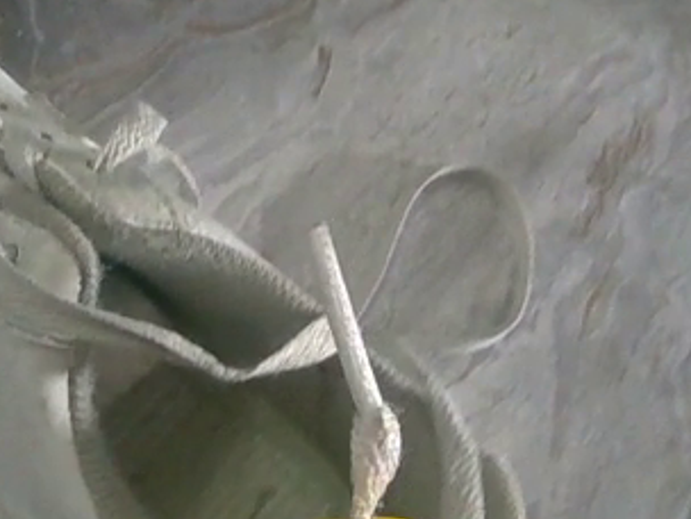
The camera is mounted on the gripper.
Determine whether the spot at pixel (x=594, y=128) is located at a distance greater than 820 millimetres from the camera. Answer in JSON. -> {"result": false}
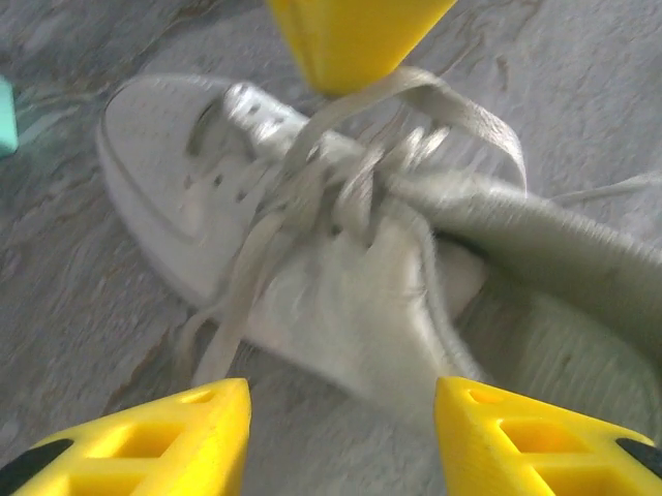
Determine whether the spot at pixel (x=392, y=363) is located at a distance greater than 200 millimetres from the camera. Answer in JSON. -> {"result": false}
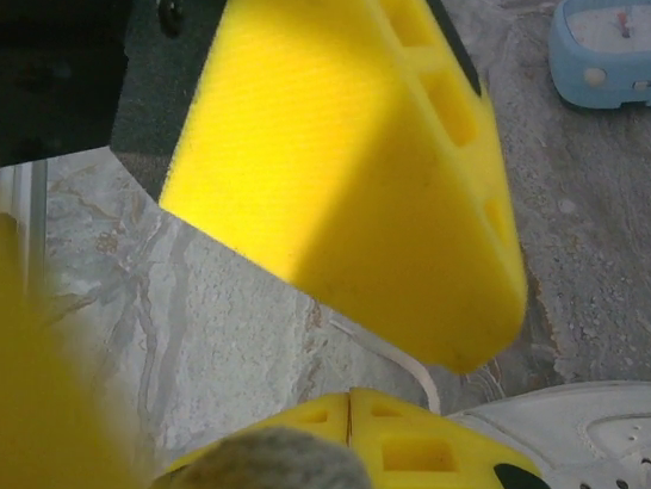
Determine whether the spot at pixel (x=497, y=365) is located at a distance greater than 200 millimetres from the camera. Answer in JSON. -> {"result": true}
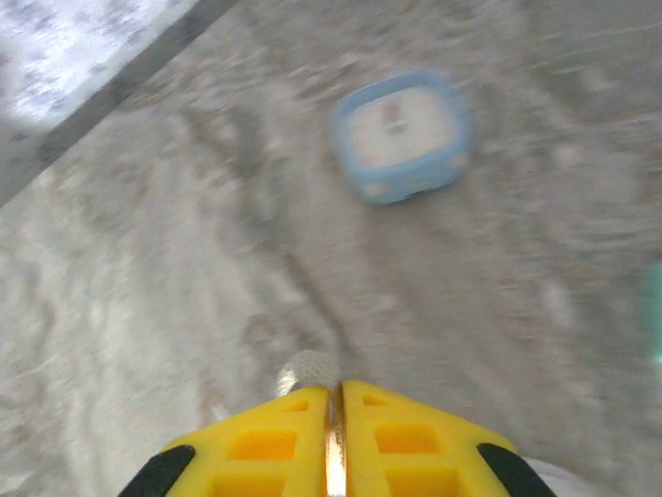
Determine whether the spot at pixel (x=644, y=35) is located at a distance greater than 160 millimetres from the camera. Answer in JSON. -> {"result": true}
